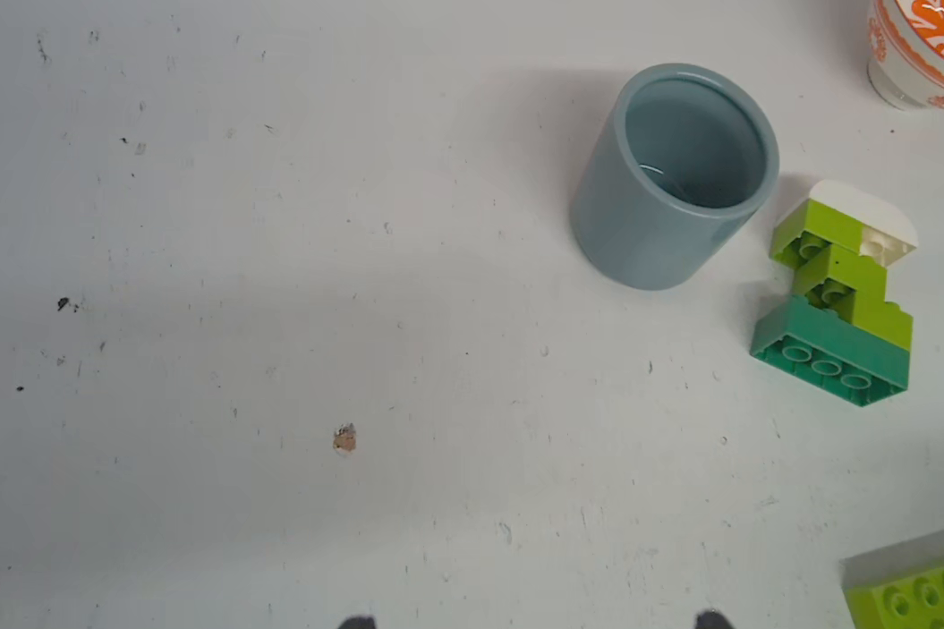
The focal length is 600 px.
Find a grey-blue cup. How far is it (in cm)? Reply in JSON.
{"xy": [681, 172], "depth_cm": 31.3}
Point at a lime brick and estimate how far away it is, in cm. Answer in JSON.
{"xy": [931, 616], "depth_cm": 25.7}
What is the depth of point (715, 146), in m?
0.29
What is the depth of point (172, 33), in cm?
31.8
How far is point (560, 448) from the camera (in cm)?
27.1
